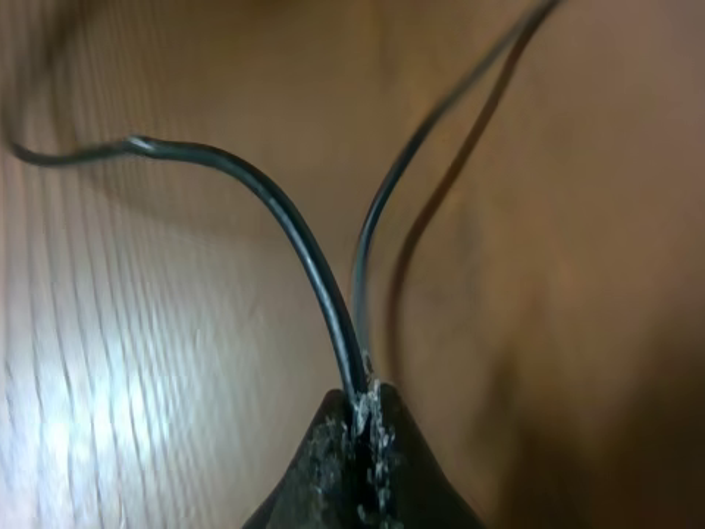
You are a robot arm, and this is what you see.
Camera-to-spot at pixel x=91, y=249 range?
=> 7.4 inches
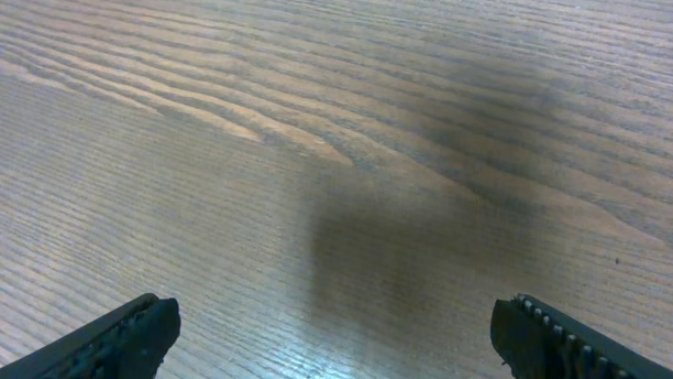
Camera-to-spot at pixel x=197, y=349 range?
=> 7.4 inches
